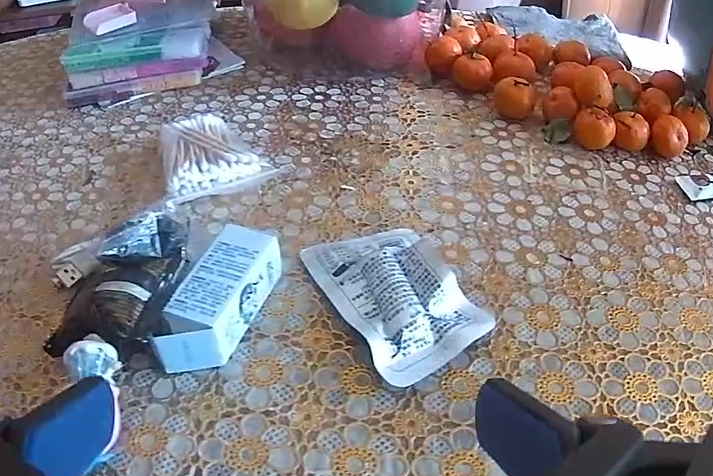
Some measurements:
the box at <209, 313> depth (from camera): 0.290 m
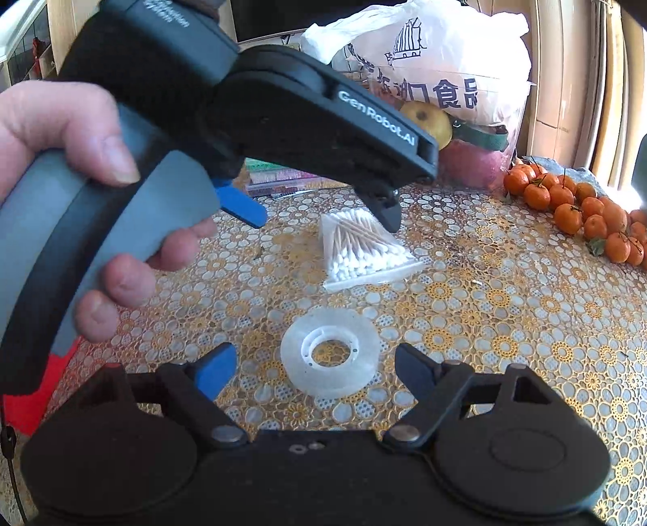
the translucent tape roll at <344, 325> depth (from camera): 0.190 m
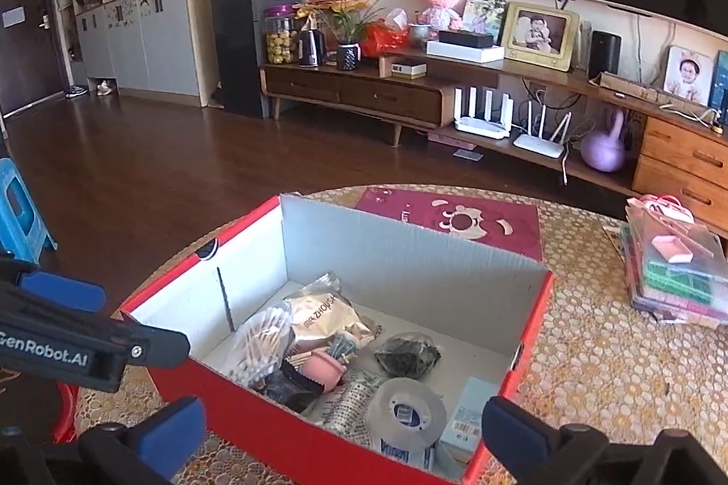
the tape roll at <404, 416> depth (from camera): 0.349 m
